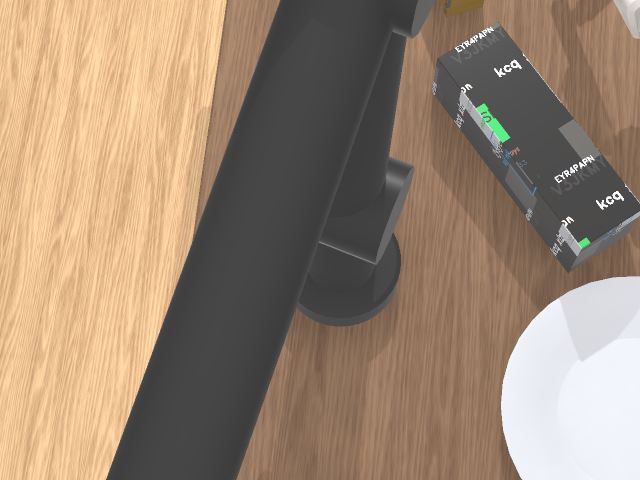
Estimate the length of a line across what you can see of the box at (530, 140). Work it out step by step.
True span ~ 21.7 cm
Endpoints: (459, 45), (609, 245)
Span in the image = sqrt((609 - 459)**2 + (245 - 45)**2) = 250 px
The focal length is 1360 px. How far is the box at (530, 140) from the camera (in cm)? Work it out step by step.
Distance from the camera = focal length * true span / span in the image = 1360 * 21.7 / 250 = 118.0 cm
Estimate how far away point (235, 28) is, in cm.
127.1
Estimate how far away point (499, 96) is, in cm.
117.1
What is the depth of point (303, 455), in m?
1.142
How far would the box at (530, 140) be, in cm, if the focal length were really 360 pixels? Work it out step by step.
Distance from the camera = focal length * true span / span in the image = 360 * 21.7 / 250 = 31.2 cm
